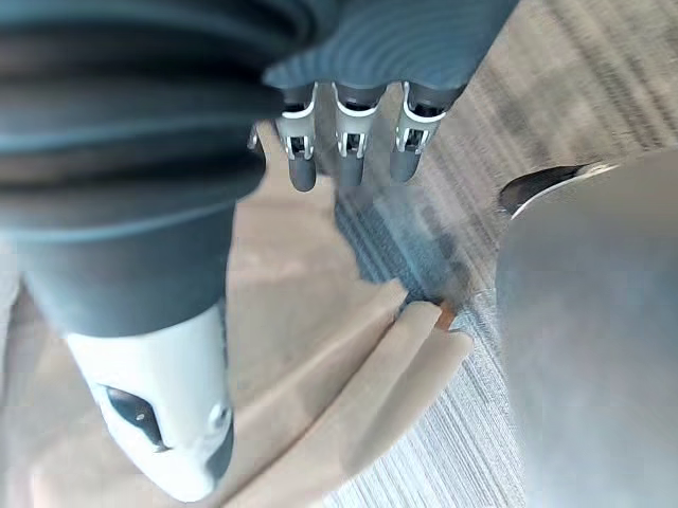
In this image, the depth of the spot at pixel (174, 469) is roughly 76 millimetres.
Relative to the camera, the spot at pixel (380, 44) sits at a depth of 66 millimetres.
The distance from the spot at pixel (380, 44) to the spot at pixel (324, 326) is 321 millimetres.
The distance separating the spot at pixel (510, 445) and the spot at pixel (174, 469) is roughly 700 millimetres.
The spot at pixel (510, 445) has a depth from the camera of 595 millimetres.
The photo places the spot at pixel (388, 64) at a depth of 71 millimetres.
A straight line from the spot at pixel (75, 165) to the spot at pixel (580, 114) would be 637 millimetres long.
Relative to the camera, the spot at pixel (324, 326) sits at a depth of 366 millimetres.
